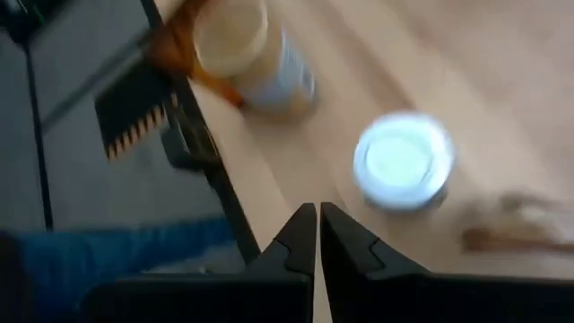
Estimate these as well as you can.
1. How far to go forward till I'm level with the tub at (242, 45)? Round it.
Around 11 centimeters forward.
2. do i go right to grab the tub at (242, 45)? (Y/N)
N.
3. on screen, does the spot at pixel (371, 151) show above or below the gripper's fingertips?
The spot at pixel (371, 151) appears above the gripper's fingertips in the picture.
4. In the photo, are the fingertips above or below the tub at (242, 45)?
In the photo, the fingertips are below the tub at (242, 45).
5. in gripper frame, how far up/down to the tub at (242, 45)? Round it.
It's 6 centimeters up.
